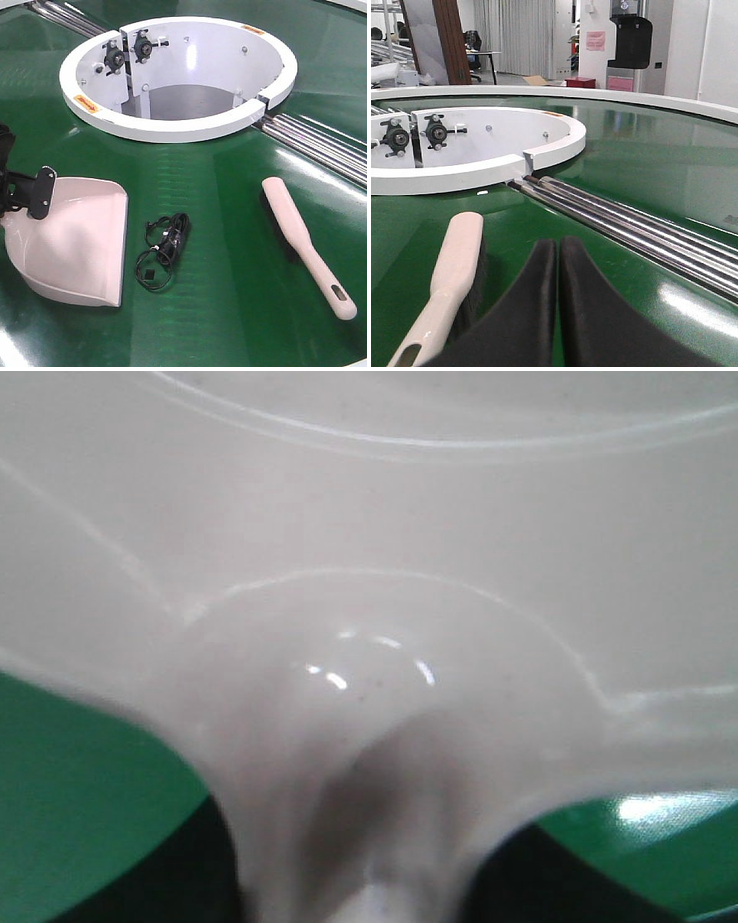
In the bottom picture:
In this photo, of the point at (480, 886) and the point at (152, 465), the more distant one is the point at (152, 465).
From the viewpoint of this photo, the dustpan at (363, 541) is 11.8 cm away.
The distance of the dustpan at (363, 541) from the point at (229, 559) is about 2.6 cm.
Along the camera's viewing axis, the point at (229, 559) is 11.5 cm out.
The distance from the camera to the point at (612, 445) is 11.4 cm.
